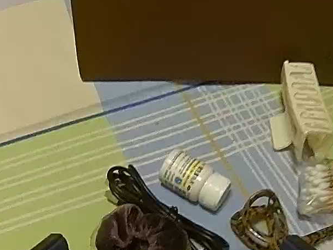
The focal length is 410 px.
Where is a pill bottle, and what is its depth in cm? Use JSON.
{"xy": [195, 179], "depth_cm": 27.2}
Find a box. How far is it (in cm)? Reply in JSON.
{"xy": [238, 34], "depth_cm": 30.7}
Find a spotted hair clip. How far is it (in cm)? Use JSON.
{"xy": [260, 232], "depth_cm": 26.9}
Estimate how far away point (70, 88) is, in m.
0.339
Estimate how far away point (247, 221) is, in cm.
26.9
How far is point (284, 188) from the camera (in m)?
0.302
